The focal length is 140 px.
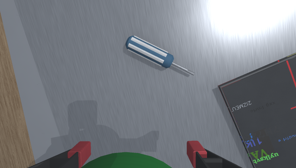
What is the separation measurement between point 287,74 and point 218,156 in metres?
0.138

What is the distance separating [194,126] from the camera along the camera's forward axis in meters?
0.202

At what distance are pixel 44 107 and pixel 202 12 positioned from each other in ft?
0.876

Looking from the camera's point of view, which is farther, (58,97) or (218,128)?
(58,97)

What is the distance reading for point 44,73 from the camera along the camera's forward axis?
215 mm

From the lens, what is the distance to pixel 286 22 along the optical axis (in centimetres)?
16.6

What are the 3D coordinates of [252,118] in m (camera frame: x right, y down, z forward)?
(0.129, 0.042, 0.177)

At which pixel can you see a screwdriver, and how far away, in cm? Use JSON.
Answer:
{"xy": [152, 53], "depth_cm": 17.2}

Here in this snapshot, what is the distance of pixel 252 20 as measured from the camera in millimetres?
169

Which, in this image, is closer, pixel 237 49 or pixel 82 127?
pixel 237 49

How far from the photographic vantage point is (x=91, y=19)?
19.2 cm

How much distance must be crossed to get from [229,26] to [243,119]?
11.5 cm

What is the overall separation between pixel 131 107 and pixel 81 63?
9.5cm

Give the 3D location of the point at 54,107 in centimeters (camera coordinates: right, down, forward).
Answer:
(-14.6, 3.7, 22.4)

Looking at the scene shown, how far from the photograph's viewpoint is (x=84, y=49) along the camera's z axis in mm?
201

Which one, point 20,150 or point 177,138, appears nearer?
point 177,138

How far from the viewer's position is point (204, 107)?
0.196 m

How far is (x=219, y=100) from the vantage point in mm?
191
